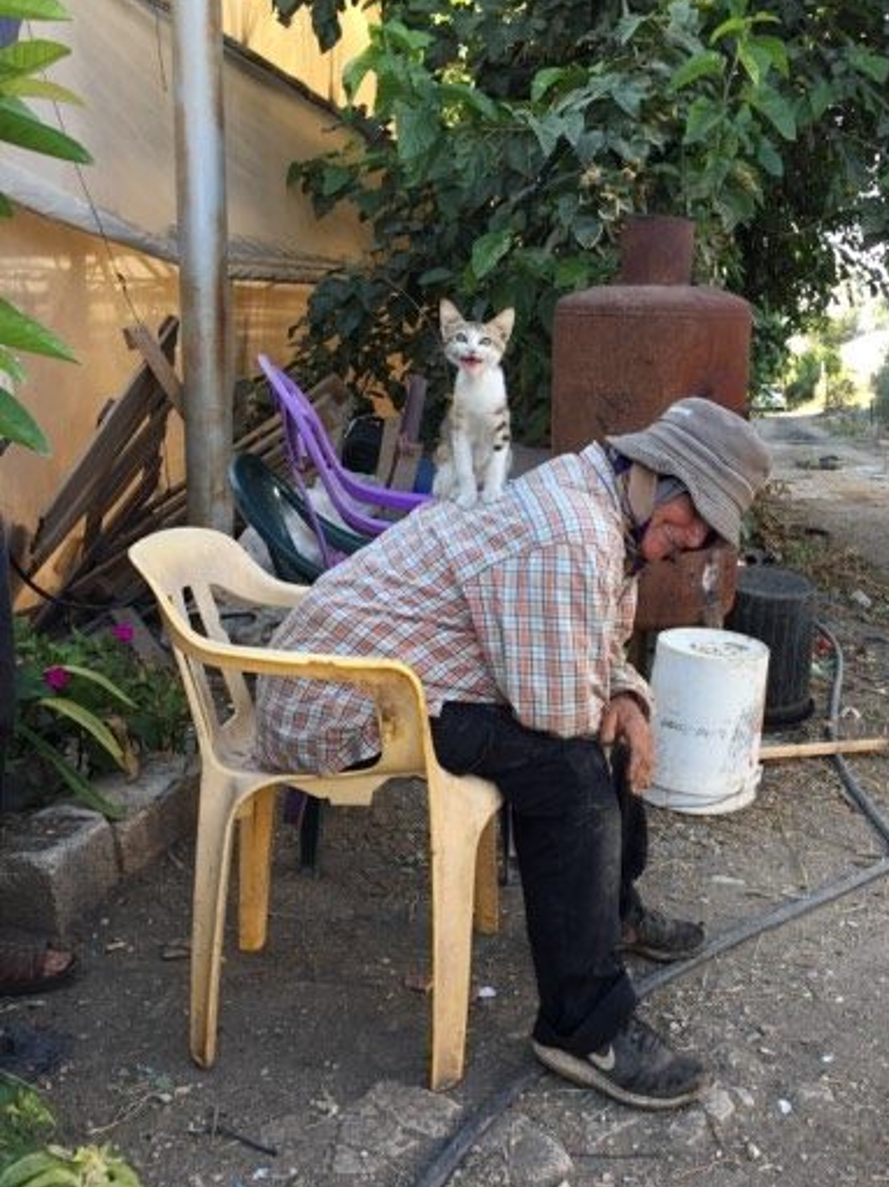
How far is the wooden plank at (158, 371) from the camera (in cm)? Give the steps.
Edge pixels: (123, 329), (183, 411)
True span ≈ 35.1 cm
Span in the image = √((183 - 123)² + (411 - 329)²) = 102 px
Focal length ≈ 1260 px
Depth = focal length × true span / span in the image = 1260 × 35.1 / 102 = 433.6 cm
